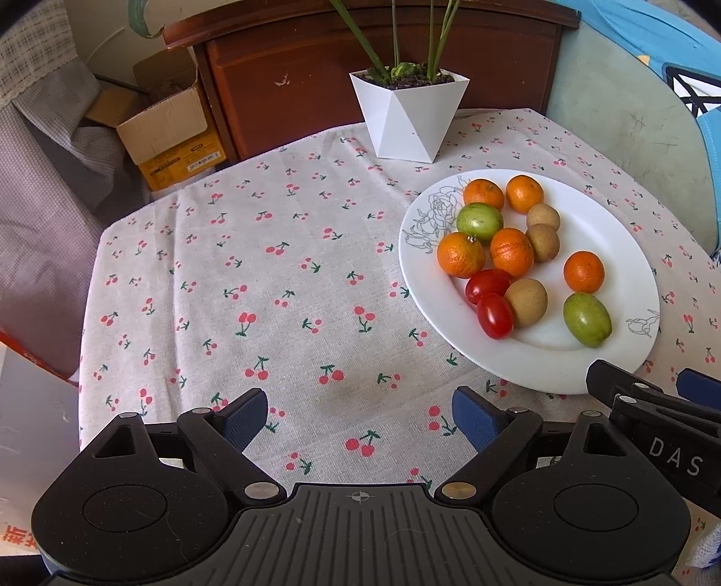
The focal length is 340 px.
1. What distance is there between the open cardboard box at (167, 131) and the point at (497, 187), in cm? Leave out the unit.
40.6
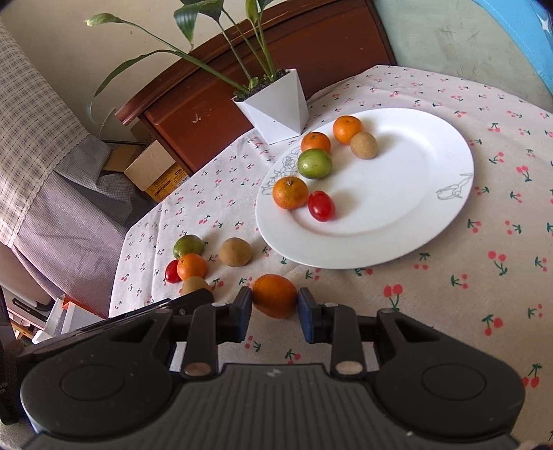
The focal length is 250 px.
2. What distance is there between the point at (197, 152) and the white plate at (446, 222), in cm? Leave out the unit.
38.0
